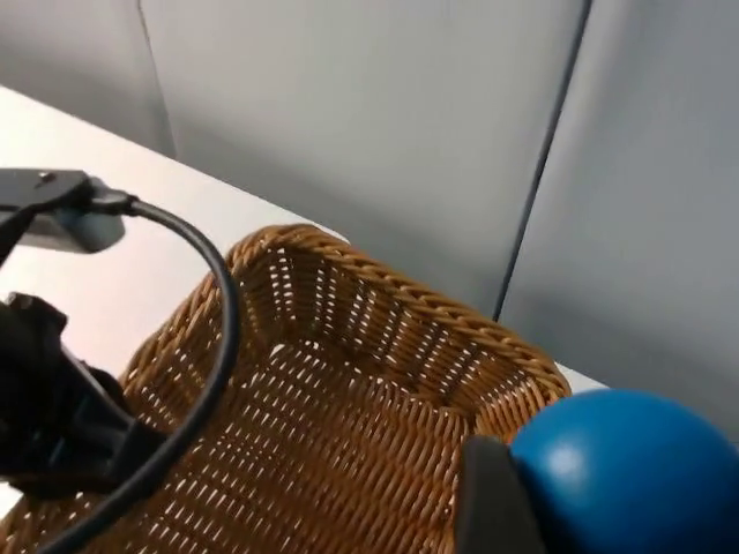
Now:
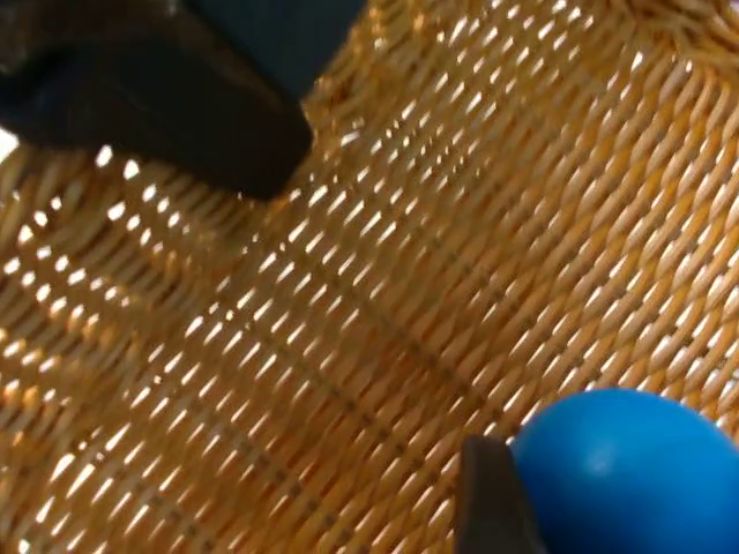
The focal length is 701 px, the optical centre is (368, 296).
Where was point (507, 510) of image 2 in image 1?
on the gripper
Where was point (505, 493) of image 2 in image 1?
on the gripper
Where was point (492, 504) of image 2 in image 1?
on the gripper
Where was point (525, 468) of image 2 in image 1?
on the gripper
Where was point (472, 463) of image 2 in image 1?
on the gripper
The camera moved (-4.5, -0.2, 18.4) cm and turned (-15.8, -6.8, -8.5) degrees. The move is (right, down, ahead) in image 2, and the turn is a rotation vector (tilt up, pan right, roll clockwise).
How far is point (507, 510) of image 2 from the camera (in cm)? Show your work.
Match in image 1: it moves with the camera, so can't triangulate
Depth by eye ≈ 9.1 cm
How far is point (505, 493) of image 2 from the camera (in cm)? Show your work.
Match in image 1: it moves with the camera, so can't triangulate
Depth by eye ≈ 9.5 cm
